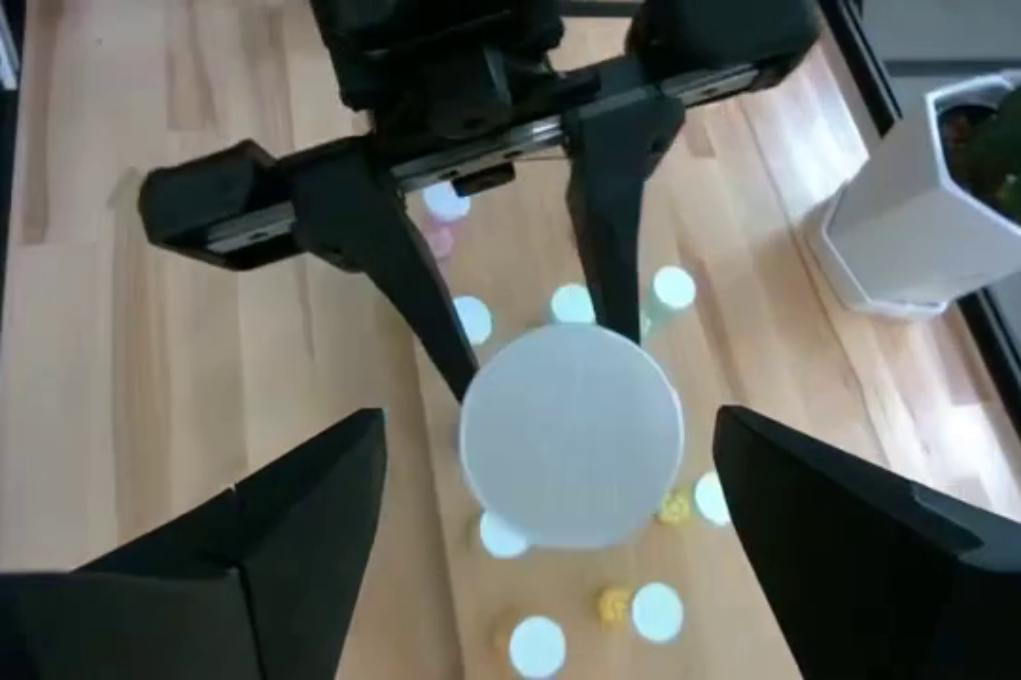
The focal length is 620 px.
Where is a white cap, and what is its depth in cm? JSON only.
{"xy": [537, 639], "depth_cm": 27.8}
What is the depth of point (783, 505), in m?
0.089
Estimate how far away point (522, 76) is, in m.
0.164
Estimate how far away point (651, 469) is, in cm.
11.9
